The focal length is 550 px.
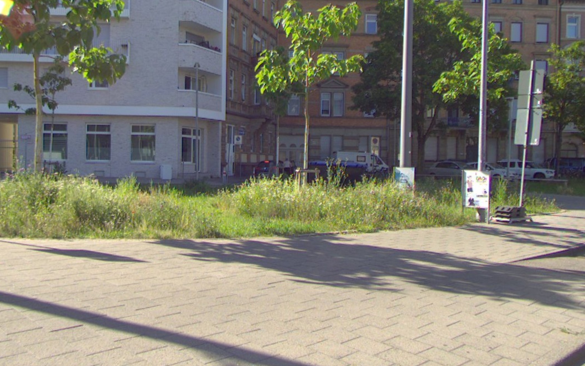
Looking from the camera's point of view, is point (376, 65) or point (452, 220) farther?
point (376, 65)

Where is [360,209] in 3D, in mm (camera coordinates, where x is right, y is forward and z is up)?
(1411, 12304, -531)

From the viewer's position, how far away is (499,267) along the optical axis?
8.20 m

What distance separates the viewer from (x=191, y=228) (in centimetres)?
936

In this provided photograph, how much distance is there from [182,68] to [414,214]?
24539 mm

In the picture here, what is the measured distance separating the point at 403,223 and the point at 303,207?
6.87 ft

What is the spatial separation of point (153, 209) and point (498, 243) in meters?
6.20

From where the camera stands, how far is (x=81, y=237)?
827 centimetres

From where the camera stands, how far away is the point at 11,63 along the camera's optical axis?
31.2 metres

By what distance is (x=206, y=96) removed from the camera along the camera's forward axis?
3477cm

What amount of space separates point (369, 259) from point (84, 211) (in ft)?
16.4

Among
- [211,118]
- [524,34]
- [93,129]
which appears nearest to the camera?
[93,129]

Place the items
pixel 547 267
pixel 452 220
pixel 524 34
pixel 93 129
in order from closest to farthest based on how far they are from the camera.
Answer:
pixel 547 267 < pixel 452 220 < pixel 93 129 < pixel 524 34

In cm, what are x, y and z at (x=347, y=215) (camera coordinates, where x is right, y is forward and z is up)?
(111, 1202, -65)

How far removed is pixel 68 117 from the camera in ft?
107

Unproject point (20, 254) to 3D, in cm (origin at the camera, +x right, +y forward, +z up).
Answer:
(-345, 657, -89)

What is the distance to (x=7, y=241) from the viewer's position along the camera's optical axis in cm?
749

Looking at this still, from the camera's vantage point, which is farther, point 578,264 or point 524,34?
point 524,34

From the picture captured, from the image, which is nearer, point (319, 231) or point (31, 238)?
point (31, 238)

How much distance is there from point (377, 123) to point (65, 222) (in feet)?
146

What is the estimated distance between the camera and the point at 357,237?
10.0 m

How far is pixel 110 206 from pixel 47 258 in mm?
3527

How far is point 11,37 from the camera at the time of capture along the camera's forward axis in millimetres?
8662
